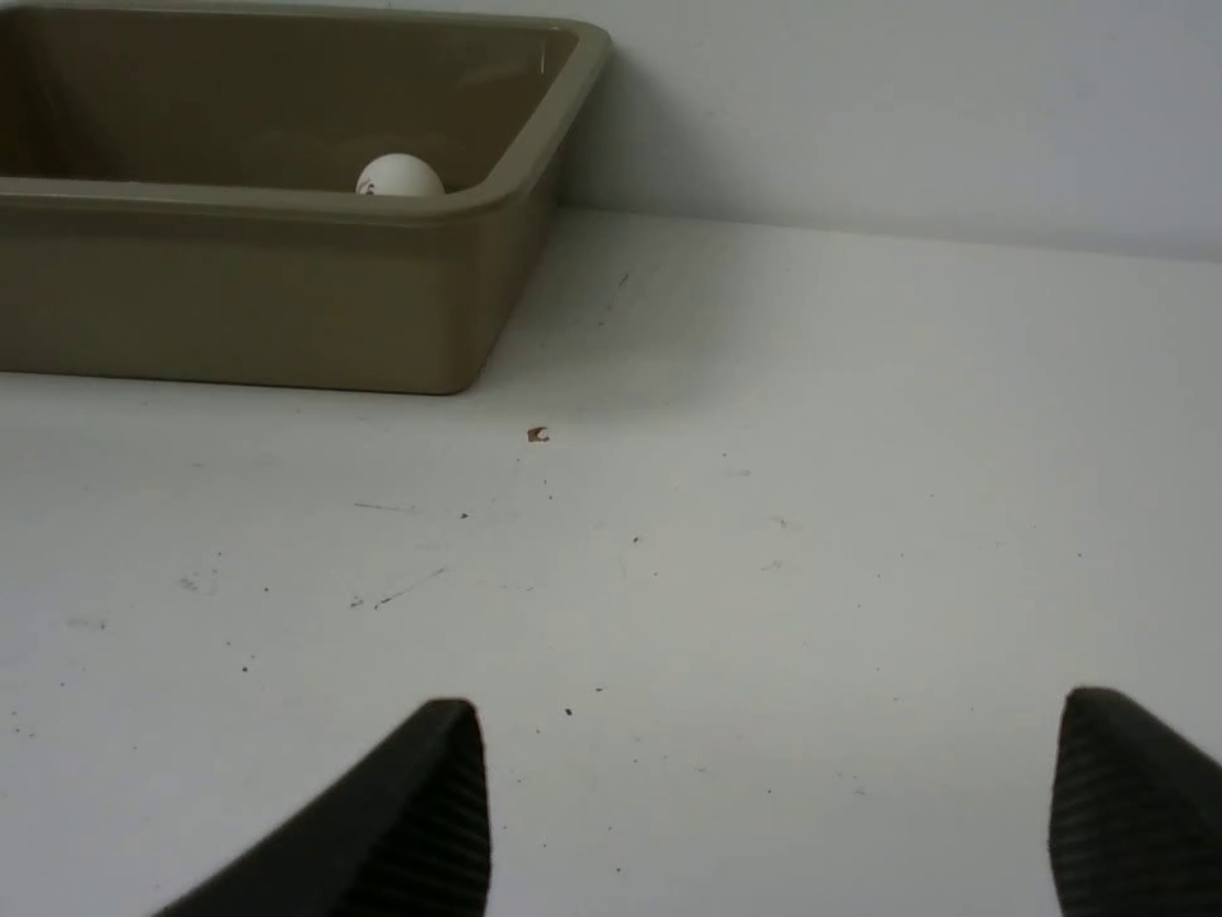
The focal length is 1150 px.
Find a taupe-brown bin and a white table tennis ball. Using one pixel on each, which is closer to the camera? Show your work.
Taupe-brown bin: at (141, 237), depth ≈ 39.5 cm
White table tennis ball: at (401, 176), depth ≈ 53.0 cm
Comparison: 39.5 < 53.0
Closer: taupe-brown bin
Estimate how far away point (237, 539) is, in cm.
37.8
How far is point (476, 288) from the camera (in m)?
0.41
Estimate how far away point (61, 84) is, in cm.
56.3
